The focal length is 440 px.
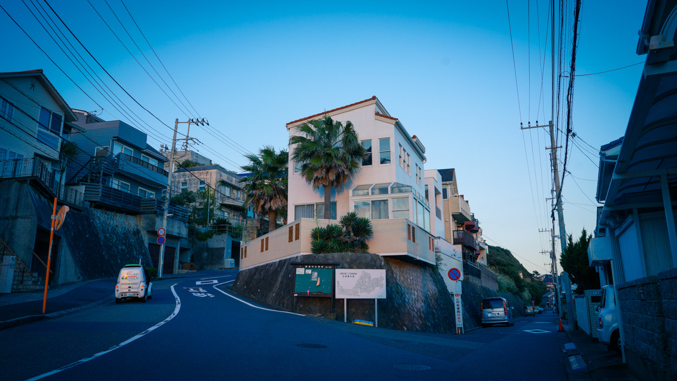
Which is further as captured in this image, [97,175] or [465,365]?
[97,175]

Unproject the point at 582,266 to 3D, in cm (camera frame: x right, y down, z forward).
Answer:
(1443, 452, 2580)

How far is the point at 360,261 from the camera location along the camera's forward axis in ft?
70.1

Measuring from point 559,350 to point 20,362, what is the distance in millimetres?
12938

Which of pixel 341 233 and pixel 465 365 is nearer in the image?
pixel 465 365

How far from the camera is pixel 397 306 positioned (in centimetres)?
2045

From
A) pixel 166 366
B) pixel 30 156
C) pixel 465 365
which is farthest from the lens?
pixel 30 156

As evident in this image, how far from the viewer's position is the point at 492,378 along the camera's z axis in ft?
25.0

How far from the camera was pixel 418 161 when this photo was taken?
33031 millimetres

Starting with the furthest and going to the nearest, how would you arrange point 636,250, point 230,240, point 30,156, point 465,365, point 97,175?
point 230,240, point 97,175, point 30,156, point 636,250, point 465,365

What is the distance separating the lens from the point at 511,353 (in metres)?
11.3

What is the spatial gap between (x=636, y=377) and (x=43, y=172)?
1286 inches

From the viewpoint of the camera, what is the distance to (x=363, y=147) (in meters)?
27.9

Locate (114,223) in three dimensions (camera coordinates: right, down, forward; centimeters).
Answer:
(-1934, 281, 3769)

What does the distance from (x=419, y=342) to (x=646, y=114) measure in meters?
8.69

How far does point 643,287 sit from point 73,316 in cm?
1575

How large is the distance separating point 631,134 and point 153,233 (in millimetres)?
42324

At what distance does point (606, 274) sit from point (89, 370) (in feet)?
66.6

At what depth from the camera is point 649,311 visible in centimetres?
629

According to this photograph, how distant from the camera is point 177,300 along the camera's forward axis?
20422mm

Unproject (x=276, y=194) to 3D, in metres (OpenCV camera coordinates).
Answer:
(-4.58, 0.29, 32.12)

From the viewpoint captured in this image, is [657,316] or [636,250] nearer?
[657,316]

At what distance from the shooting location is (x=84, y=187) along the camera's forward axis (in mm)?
36188
